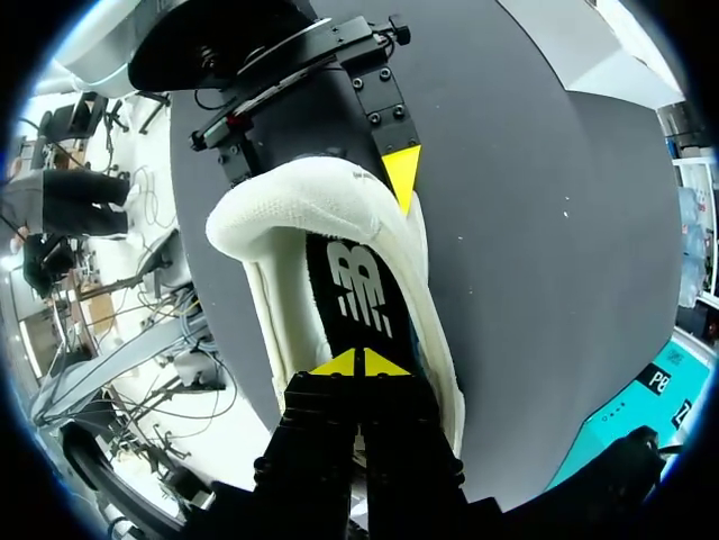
The range from the camera to the surface at <413, 105> is 0.143m.
Measured from the camera, the farther of the surface at <476, 323> and the surface at <285, 358> is the surface at <476, 323>.
Of the two, the surface at <258, 332> and the surface at <384, 149>, the one nearest the camera is the surface at <384, 149>.
